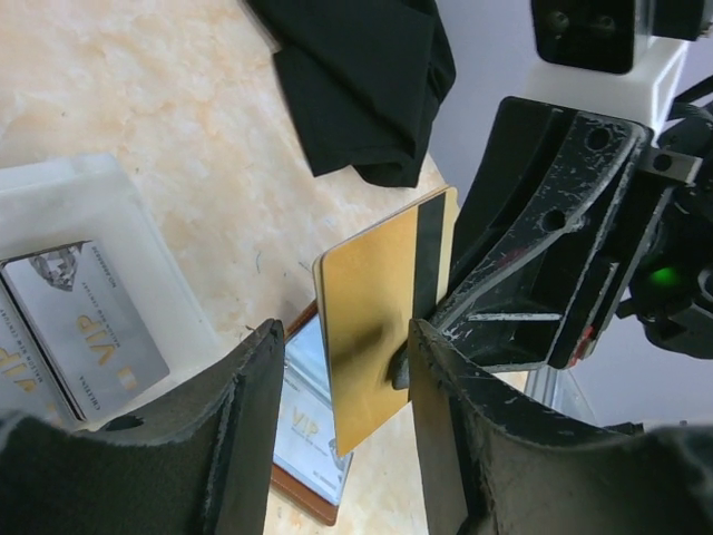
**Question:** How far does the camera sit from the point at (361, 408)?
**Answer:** 0.159 meters

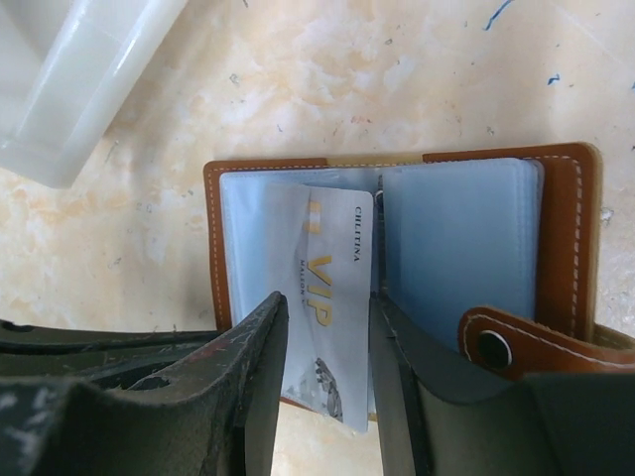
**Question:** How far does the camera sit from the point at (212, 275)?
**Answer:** 0.194 meters

